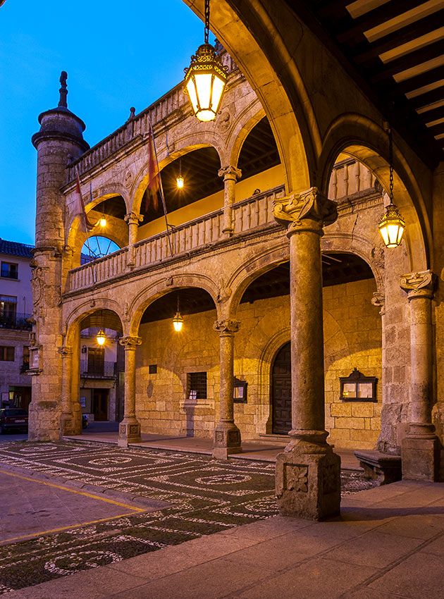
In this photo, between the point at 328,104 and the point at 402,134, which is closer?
the point at 328,104

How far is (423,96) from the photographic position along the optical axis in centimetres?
591

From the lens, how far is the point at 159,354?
717 inches

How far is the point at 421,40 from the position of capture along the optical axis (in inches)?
201

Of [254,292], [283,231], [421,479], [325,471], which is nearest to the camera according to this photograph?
[325,471]

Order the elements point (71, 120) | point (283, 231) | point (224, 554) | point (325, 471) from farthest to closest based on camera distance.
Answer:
1. point (71, 120)
2. point (283, 231)
3. point (325, 471)
4. point (224, 554)

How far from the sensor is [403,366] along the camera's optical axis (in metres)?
7.23

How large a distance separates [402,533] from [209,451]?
813 centimetres

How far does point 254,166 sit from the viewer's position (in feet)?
45.3

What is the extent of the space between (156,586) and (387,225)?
4798 millimetres

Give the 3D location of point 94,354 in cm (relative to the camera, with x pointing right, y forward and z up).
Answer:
(-839, 3516, -365)

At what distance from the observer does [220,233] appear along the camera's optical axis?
11758 millimetres

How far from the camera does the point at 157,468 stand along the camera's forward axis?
31.5ft

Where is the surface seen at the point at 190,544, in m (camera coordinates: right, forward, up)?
(-0.21, 3.63, -1.67)

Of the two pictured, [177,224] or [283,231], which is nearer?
[283,231]

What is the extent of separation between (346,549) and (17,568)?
239 cm

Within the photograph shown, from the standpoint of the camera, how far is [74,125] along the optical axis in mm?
18562

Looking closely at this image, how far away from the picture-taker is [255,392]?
14234 mm

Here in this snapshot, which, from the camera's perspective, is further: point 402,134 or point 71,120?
point 71,120

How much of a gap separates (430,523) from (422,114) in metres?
4.51

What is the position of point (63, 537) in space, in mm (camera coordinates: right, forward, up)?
(-1449, 4859, -2169)

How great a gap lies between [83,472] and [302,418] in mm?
5936

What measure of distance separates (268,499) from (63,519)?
238 cm
